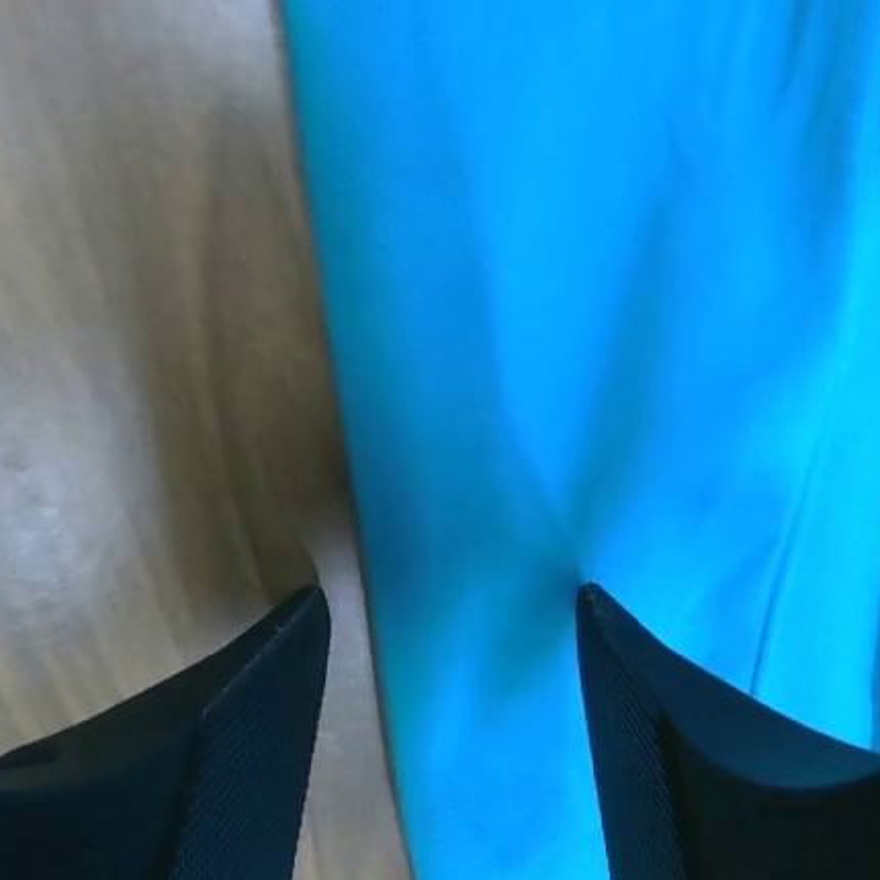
how far is the teal cloth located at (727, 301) off the gripper centerline, left or right? Use inches. Answer: Right: 2.0 inches
Where along the depth axis is the teal cloth, counting from the camera? Use inches. Answer: Approximately 5.7 inches
